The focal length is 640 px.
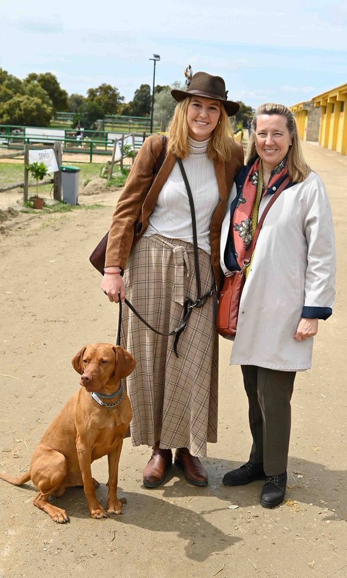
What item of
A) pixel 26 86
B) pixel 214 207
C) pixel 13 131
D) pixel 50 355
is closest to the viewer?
pixel 214 207

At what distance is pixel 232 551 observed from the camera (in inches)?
119

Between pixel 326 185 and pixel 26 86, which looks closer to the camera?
pixel 326 185

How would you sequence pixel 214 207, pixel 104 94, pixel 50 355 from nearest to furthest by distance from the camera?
pixel 214 207
pixel 50 355
pixel 104 94

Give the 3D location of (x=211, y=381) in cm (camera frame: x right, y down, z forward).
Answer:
(22, 52, 361)

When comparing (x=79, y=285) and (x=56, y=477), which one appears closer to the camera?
(x=56, y=477)

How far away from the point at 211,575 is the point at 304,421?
1834 mm

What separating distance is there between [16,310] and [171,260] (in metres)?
3.64

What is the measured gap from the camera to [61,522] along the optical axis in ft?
10.2

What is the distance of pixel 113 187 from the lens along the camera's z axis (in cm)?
1869

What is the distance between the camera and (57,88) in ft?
198

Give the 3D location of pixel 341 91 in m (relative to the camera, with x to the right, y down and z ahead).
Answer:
(7.77, -9.18, 29.61)

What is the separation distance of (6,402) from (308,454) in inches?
82.9

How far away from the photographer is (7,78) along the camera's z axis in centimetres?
5097

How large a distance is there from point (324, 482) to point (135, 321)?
1458 mm

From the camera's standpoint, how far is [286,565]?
294cm

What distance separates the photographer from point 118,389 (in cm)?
310

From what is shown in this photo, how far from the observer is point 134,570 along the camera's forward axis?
2.85 metres

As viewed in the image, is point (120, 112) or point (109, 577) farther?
point (120, 112)

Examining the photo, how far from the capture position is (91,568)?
2.84 metres

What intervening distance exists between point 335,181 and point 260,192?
55.3 ft

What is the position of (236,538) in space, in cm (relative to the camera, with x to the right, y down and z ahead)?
(31, 123, 314)

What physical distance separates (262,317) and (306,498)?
110 centimetres
